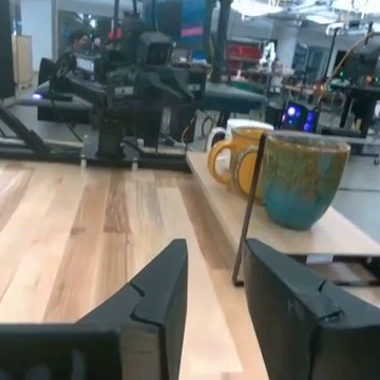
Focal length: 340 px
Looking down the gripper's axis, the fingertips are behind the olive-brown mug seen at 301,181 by 30 centimetres.
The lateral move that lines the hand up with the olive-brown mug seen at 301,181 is 13 centimetres right.
